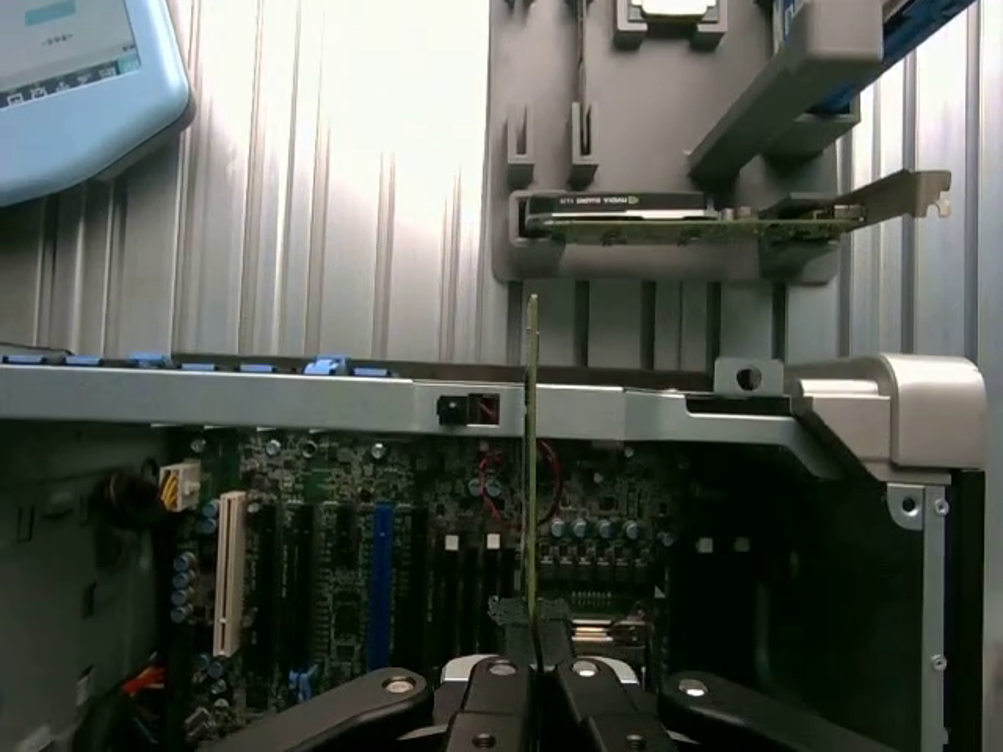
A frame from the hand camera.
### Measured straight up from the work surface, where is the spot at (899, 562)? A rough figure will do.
Roughly 0.15 m.

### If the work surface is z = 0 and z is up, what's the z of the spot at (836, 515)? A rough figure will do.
Roughly 0.10 m.

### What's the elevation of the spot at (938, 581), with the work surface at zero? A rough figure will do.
Roughly 0.17 m.

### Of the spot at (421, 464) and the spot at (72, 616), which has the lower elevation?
The spot at (421, 464).

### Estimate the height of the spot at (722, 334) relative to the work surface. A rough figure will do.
Roughly 0.00 m.

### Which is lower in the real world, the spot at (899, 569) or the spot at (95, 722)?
The spot at (95, 722).

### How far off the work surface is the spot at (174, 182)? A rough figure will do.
Roughly 0.00 m.

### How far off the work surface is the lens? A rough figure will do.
Roughly 0.36 m.

